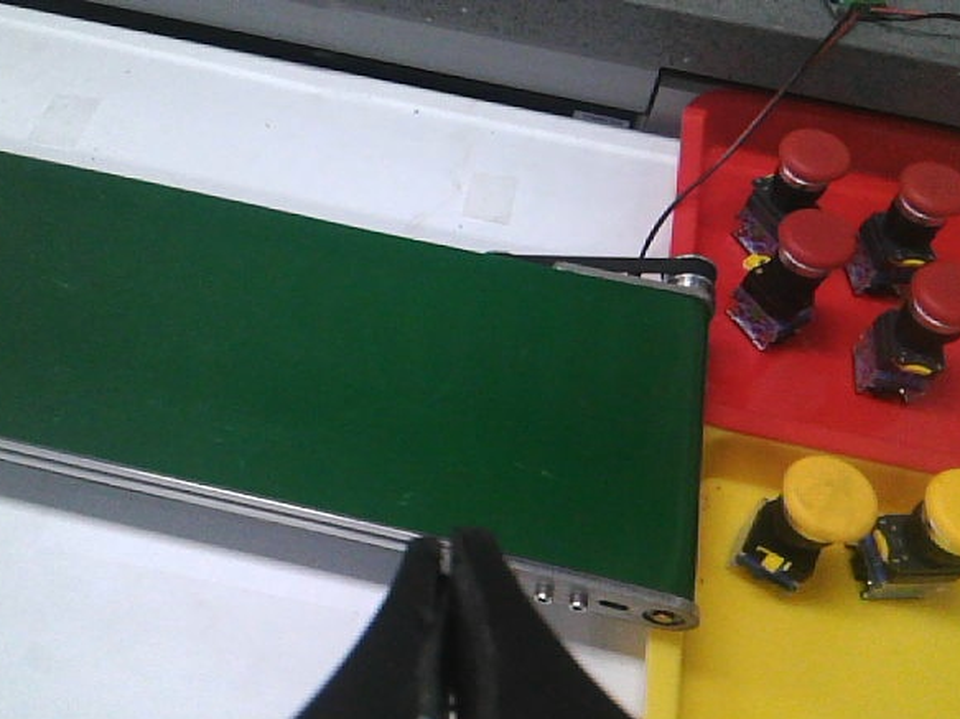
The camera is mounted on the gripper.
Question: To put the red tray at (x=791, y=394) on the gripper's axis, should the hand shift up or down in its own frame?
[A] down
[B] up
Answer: A

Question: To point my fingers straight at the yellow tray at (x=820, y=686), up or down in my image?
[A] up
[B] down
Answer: B

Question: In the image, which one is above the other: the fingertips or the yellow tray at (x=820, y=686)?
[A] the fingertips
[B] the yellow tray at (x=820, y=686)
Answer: A

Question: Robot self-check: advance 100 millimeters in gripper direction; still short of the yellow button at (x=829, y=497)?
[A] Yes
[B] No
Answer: A

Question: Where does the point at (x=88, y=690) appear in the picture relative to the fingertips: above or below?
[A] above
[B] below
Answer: B

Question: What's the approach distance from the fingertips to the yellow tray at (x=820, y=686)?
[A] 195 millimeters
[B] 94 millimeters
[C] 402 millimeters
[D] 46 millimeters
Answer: A

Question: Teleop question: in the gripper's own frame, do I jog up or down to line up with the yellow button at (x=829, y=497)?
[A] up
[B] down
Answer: B

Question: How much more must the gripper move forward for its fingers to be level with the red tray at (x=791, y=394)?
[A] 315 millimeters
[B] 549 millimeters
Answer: A

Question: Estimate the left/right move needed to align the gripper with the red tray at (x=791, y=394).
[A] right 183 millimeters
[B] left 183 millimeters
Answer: A

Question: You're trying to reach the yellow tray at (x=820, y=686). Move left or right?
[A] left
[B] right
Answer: B

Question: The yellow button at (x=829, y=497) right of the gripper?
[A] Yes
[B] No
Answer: A

